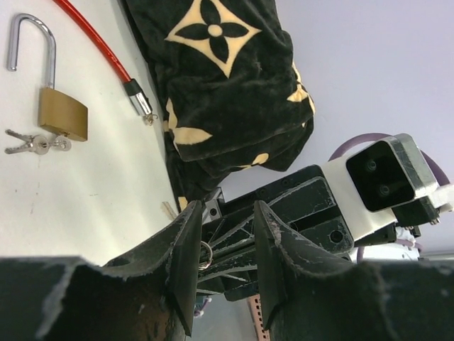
need to line the fingers up with the brass padlock at (62, 115), which way, left or right? -> Looks like left.
How far left/right must the TCP travel to sit in line with the key at (37, 143)? -> Looks like 7.8 inches left.
Is the key at (37, 143) beyond where the jaws end up after a 9.1 inches advance along their pointing direction? Answer yes or no. -> no
